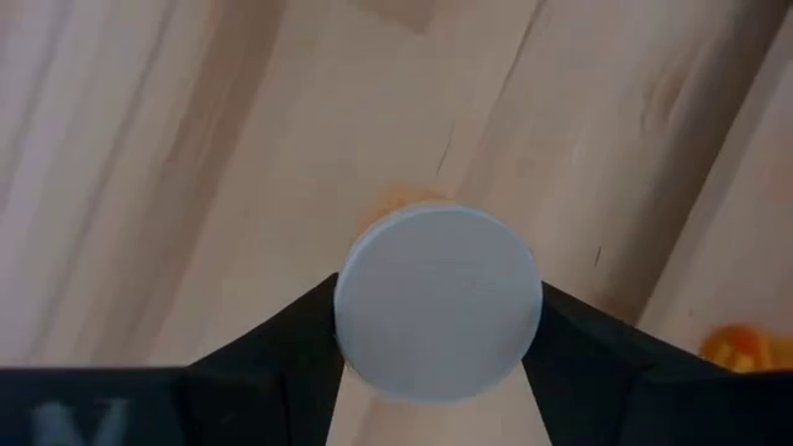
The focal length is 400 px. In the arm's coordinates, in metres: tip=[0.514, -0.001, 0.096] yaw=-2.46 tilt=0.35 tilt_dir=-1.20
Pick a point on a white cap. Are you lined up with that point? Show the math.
White cap: pixel (439, 286)
Going straight down, the gripper lands at: (436, 296)
Offset right in the picture ≈ -0.004 m
Offset up in the picture ≈ 0.007 m
Picture right, in the arm's axes = (cos(yaw), sin(yaw)) = (cos(-2.46), sin(-2.46)) = (-0.777, -0.630)
Picture up, in the arm's axes = (-sin(yaw), cos(yaw)) = (0.630, -0.777)
Move = offset right × picture right + offset up × picture up = -0.004 × (-0.777, -0.630) + 0.007 × (0.630, -0.777) = (0.008, -0.003) m
Target = tip + move = (0.514, -0.001) + (0.008, -0.003) = (0.522, -0.004) m
Distance to move = √(0.008² + (-0.003)²) = 0.009 m
Lined up (within 0.02 m)? 0.009 < 0.02, so yes
